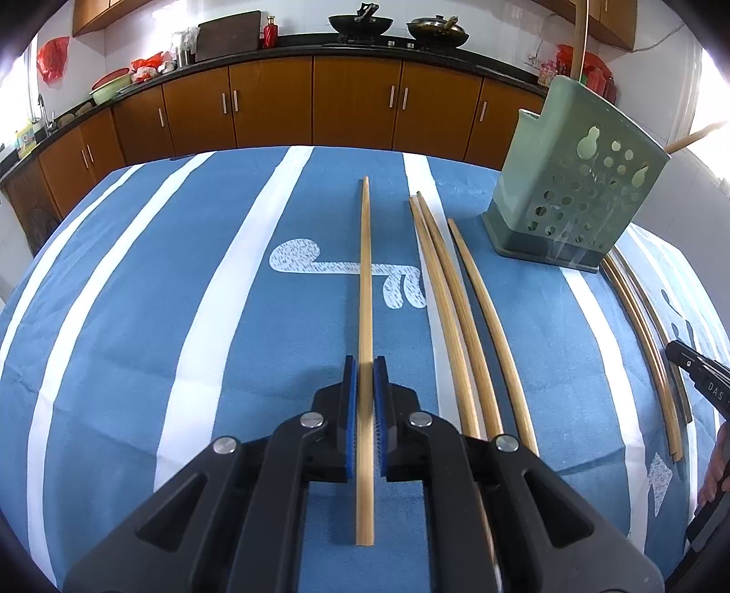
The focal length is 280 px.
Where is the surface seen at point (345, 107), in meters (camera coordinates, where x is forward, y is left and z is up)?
(1.022, 0.082, 0.831)

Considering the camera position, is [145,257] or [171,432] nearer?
[171,432]

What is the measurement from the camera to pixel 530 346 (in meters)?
0.145

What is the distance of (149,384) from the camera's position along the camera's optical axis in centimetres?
10.9

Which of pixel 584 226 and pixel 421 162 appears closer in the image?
pixel 584 226

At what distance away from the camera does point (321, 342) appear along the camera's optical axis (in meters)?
0.137

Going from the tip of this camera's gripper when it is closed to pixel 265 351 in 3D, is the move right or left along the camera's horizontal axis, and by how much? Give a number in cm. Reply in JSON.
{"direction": "left", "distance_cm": 4.8}

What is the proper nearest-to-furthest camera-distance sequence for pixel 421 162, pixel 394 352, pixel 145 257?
pixel 394 352 → pixel 145 257 → pixel 421 162

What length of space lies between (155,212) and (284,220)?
5.41 inches

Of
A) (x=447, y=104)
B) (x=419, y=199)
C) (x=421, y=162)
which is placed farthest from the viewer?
(x=447, y=104)

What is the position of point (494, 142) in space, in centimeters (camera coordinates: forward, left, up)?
(113.9, -65.5, 77.7)

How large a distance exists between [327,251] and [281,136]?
4.028 feet

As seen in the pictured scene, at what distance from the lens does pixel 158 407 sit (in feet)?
0.338

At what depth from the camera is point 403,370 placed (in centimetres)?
13.2

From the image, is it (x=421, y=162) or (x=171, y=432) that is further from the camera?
(x=421, y=162)

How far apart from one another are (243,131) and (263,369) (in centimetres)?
133.9

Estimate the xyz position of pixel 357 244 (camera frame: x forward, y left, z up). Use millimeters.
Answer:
(186, 4, 35)

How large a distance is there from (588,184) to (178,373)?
0.277 metres

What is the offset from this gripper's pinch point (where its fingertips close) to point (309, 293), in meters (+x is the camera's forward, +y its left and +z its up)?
(0.026, 0.030, 0.037)

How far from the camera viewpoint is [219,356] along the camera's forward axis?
0.126 meters

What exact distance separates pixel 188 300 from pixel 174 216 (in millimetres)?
106

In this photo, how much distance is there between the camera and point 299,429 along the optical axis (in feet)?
0.233

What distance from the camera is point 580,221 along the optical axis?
162mm

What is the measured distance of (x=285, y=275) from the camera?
16.4 centimetres

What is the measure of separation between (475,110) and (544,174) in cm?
124.9

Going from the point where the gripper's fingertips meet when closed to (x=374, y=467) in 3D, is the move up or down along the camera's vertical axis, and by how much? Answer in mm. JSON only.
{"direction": "down", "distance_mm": 35}

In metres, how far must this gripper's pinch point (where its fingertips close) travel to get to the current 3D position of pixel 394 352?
0.018
